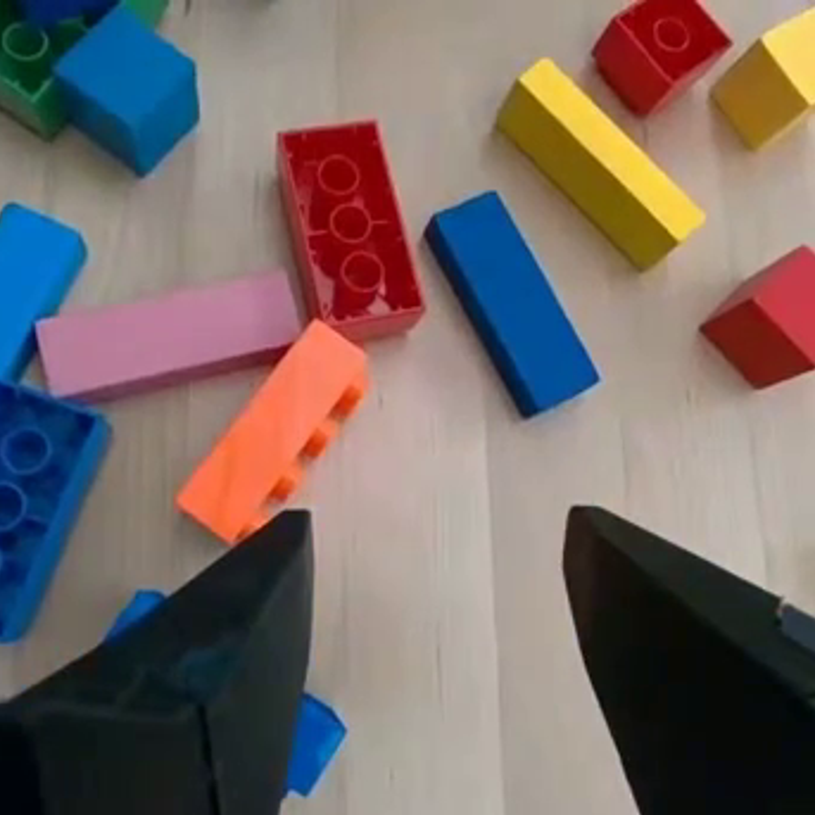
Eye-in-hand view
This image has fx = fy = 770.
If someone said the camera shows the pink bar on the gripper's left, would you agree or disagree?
Agree
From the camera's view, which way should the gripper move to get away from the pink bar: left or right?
Right
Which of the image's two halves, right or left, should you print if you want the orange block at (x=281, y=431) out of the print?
Right
